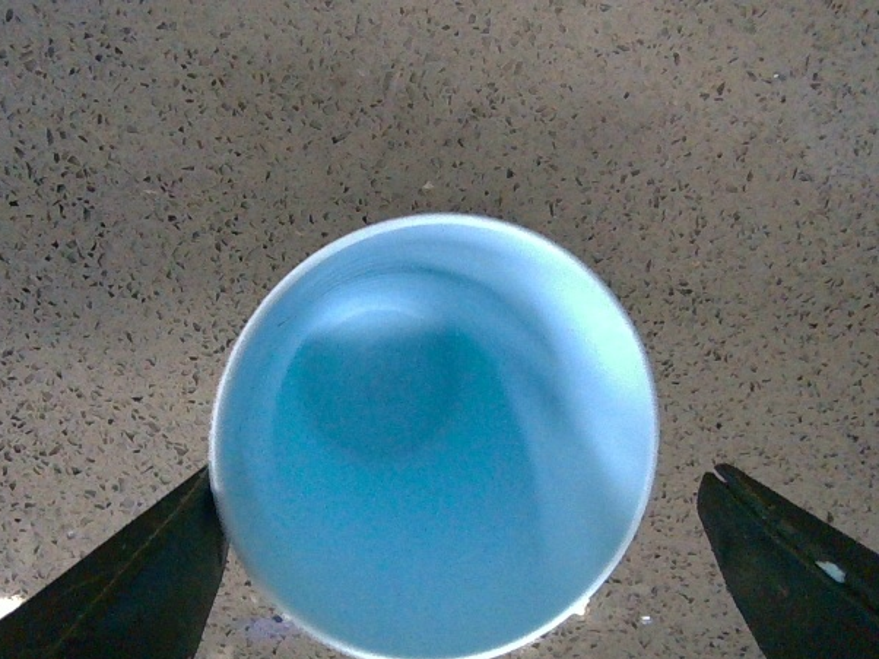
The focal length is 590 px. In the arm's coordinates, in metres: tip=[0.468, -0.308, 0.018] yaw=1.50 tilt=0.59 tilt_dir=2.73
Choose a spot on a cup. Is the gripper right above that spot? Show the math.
Cup: pixel (435, 423)
Going straight down, the gripper lands at: (383, 435)
Error right in the picture ~ 0.016 m
Error up in the picture ~ 0.004 m
Picture right, in the arm's axes = (cos(yaw), sin(yaw)) = (cos(1.50), sin(1.50)) = (0.071, 0.997)
Picture up, in the arm's axes = (-sin(yaw), cos(yaw)) = (-0.997, 0.071)
Move = error right * picture right + error up * picture up = 0.016 * (0.071, 0.997) + 0.004 * (-0.997, 0.071) = (-0.003, 0.016) m
Target = tip + move = (0.468, -0.308) + (-0.003, 0.016) = (0.465, -0.292) m
Distance to move = sqrt((-0.003)**2 + 0.016**2) = 0.016 m
Lined up (within 0.02 m)? 0.016 < 0.02, so yes
